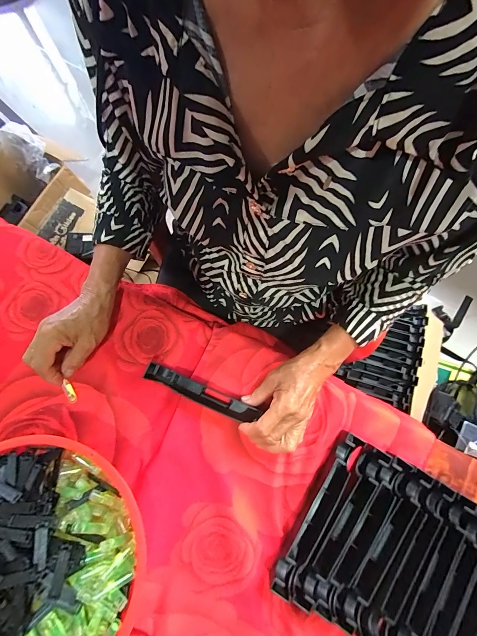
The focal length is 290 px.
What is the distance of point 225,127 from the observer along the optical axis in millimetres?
188

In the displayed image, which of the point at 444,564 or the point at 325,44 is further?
the point at 444,564

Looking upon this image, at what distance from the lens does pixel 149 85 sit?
0.221m

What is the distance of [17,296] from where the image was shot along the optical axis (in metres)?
0.443

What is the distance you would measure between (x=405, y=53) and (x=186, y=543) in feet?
1.596

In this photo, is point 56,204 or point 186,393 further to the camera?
point 56,204

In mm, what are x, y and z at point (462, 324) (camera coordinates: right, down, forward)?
(771, 22, 984)

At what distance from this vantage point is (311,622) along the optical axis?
33.4cm

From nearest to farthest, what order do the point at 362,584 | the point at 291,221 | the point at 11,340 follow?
the point at 291,221
the point at 362,584
the point at 11,340

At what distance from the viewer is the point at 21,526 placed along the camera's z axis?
289 mm

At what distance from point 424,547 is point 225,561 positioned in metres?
0.235

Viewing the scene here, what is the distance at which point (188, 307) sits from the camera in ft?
1.616

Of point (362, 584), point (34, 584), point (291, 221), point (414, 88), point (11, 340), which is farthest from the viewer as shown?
point (11, 340)

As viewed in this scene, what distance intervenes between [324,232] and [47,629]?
0.459 meters

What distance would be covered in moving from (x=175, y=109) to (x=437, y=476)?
0.506m

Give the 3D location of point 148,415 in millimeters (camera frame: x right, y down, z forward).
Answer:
(-124, 133, 392)

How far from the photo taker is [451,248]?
0.277 metres

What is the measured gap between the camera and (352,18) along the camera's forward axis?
13.9 centimetres

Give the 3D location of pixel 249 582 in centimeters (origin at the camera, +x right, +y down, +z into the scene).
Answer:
(1.3, 32.0, 34.5)

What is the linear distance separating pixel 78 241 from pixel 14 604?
718mm

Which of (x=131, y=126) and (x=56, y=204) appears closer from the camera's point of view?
(x=131, y=126)

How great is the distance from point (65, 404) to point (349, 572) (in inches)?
16.18

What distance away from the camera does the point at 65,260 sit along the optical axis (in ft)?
1.510
